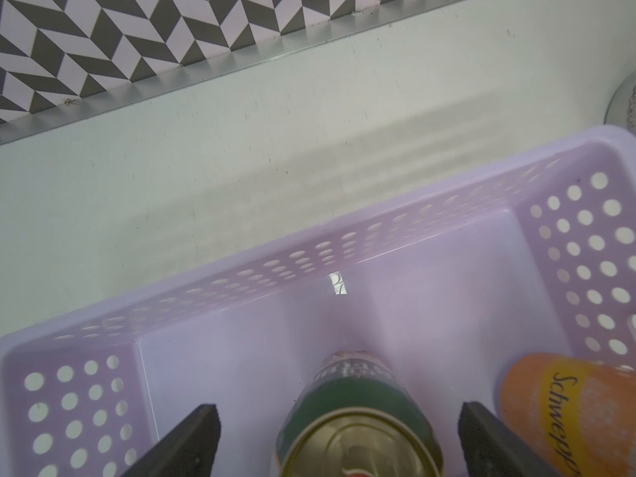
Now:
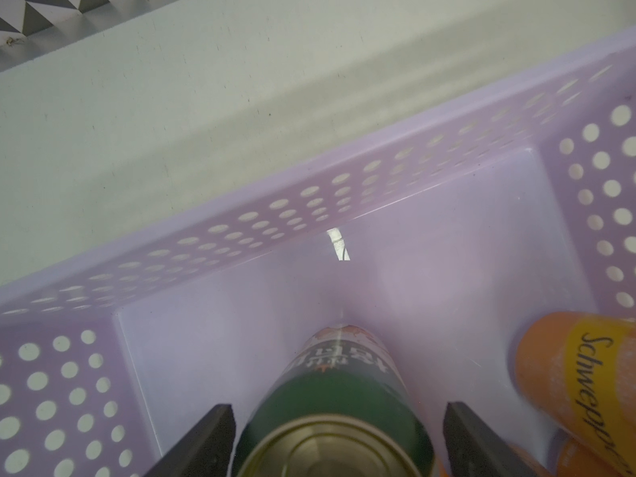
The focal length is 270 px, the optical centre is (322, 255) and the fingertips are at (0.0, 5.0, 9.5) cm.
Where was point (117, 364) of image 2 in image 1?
[135, 388]
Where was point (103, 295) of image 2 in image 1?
[136, 324]
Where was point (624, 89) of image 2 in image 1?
[575, 173]
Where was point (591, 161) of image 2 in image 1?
[556, 225]
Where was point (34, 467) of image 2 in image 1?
out of view
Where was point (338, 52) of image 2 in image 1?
[346, 124]
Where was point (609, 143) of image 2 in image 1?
[568, 213]
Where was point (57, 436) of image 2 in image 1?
[81, 453]
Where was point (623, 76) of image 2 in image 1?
[572, 164]
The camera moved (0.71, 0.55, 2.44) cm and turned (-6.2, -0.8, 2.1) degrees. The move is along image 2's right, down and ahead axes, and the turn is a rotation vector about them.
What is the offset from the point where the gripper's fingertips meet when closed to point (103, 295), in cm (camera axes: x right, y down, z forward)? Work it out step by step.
In image 1: (136, 324)
Lens distortion: small
Without the rotation = (136, 324) rotated by (6.2, 0.8, -2.1) degrees = (148, 300)
Shift in x = 148 - 103 = 45 px
Pixels from centre = 148 - 322 = -174 px
Depth = (focal length * move right - pixels from centre * move ahead) / shift = (270 * 0.71 - (-174) * 2.44) / 45 = (191.7 - (-424.56)) / 45 = 616.26 / 45 = 13.7 cm
Right of the camera ≈ -11.2 cm
Down from the camera ≈ 1.9 cm
From the fingertips = (right, down, depth) - fingertips = (-11.2, 1.9, 13.7) - (0.0, 5.0, 9.5) = (-11.2, -3.1, 4.2) cm
Between the fingers? no
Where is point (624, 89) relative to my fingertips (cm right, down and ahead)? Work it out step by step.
In image 1: (575, 173)
Lens distortion: small
Without the rotation = (575, 173) rotated by (6.2, 0.8, -2.1) degrees = (589, 128)
Shift in y = 128 - 89 = 39 px
Pixels from centre = 128 - 255 = -127 px
Depth = (focal length * move down - pixels from centre * move ahead) / shift = (270 * 0.55 - (-127) * 2.44) / 39 = (148.5 - (-309.88)) / 39 = 458.38 / 39 = 11.8 cm
Right of the camera ≈ 13.2 cm
Down from the camera ≈ -7.0 cm
From the fingertips = (right, down, depth) - fingertips = (13.2, -7.0, 11.8) - (0.0, 5.0, 9.5) = (13.2, -12.0, 2.3) cm
Between the fingers? no
